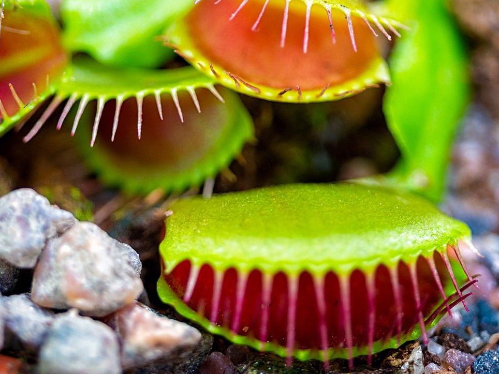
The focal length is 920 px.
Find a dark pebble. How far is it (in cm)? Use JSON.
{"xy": [493, 363], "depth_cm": 7.9}
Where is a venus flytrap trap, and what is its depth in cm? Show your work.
Location: (312, 268)
Endpoints: (163, 264), (473, 281)
Apparent span = sqrt((473 - 163)**2 + (281 - 264)**2) = 310 px
Real span ~ 2.5 cm
Distance from the camera = focal length * real span / apparent span = 920 * 2.5 / 310 = 7.4 cm
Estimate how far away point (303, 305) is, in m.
0.075
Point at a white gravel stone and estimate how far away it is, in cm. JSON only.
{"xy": [86, 272], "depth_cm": 7.0}
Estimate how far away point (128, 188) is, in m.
0.093
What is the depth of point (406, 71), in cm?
9.8
